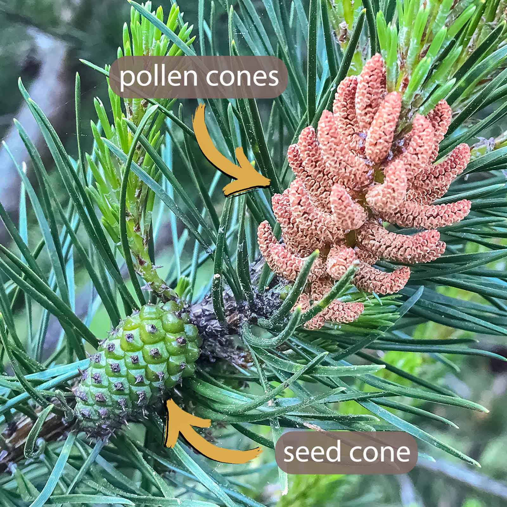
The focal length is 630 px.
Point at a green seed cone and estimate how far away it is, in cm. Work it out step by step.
Position in the image: (137, 367)
Edges: (80, 427), (186, 314)
Size in pixels = √((186 − 80)² + (427 − 314)²) = 155 px
Physical size ≈ 3.2 cm
Distance = focal length × physical size ÷ size in pixels = 630 × 3.2 ÷ 155 = 13.0 cm
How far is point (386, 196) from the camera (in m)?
0.098
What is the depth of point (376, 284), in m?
0.111
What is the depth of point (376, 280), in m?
0.111
